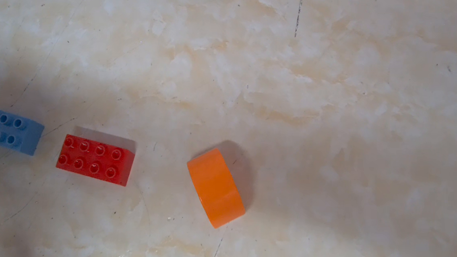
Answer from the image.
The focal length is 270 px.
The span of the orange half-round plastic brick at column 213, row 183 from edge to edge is 3.2cm.
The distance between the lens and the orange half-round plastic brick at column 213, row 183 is 22.9cm.
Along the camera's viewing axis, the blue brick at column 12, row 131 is 26.8cm out.
